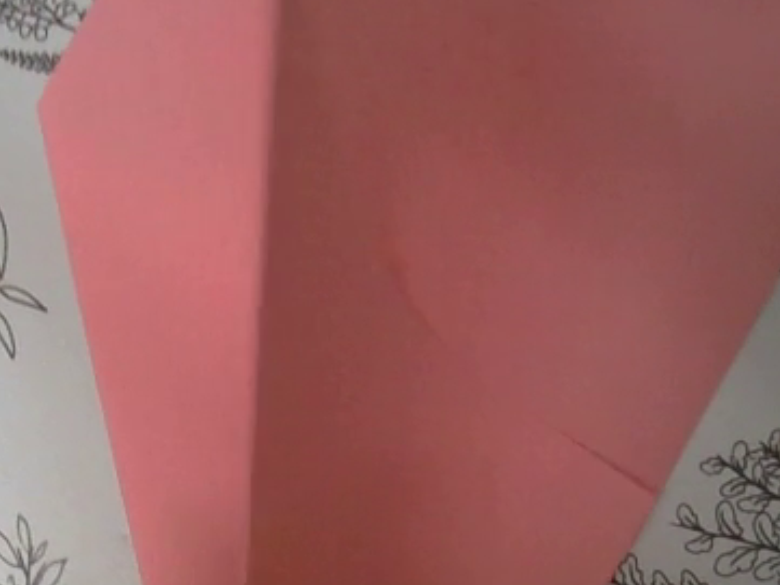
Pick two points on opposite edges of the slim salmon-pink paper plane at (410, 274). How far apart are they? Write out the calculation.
True span ~ 9.8 cm
Edges: (52, 79), (691, 427)
Apparent span = sqrt((691 - 52)**2 + (427 - 79)**2) = 728 px
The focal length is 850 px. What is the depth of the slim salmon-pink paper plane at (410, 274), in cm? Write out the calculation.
Depth = focal length * true span / apparent span = 850 * 9.8 / 728 = 11.4 cm
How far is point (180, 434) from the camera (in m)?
0.111
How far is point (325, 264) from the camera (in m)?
0.111
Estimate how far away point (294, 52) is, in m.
0.114
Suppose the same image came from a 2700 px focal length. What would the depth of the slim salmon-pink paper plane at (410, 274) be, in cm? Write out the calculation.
Depth = focal length * true span / apparent span = 2700 * 9.8 / 728 = 36.3 cm
